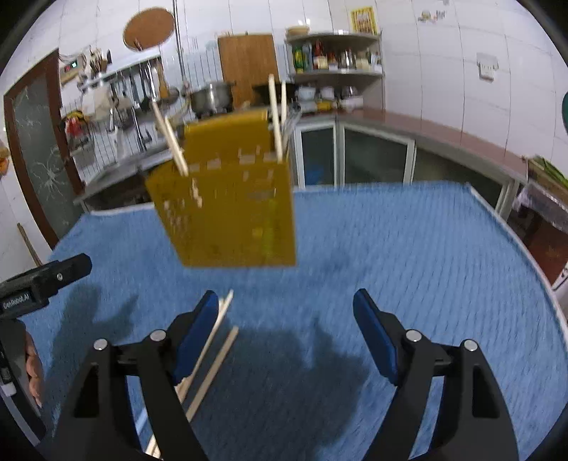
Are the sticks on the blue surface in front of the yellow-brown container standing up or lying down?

They are lying down on the blue surface.

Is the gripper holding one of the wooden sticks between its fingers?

No, there is nothing gripped between its fingers.

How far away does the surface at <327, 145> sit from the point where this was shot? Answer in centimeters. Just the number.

126.2

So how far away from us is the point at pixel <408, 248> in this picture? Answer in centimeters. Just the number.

25.4

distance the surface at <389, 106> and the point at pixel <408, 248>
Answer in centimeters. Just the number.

160.9

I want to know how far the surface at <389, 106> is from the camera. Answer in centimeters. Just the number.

133.9

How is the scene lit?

Brightly and fairly evenly.

